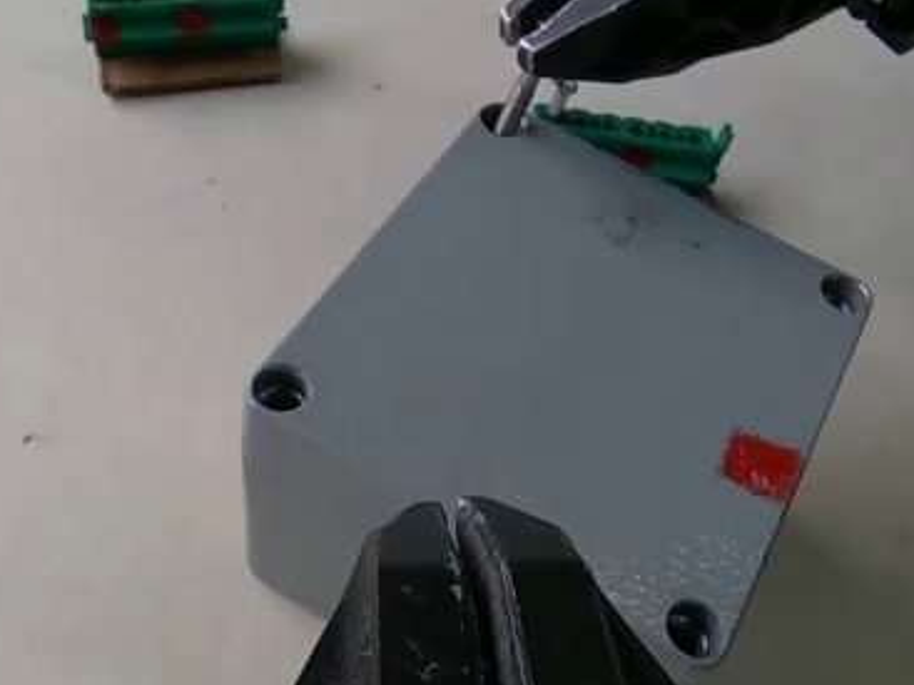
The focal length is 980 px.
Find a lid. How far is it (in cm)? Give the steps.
Pixel: (561, 357)
Edge pixels: (304, 314), (784, 516)
Size in the image = √((784 − 304)² + (516 − 314)²) = 521 px
True size ≈ 7.4 cm
Distance from the camera = focal length × true size / size in the image = 980 × 7.4 / 521 = 13.9 cm
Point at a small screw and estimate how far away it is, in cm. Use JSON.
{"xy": [519, 100], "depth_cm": 16.3}
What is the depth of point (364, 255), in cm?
15.0
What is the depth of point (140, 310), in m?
0.208
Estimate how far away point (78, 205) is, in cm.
22.1
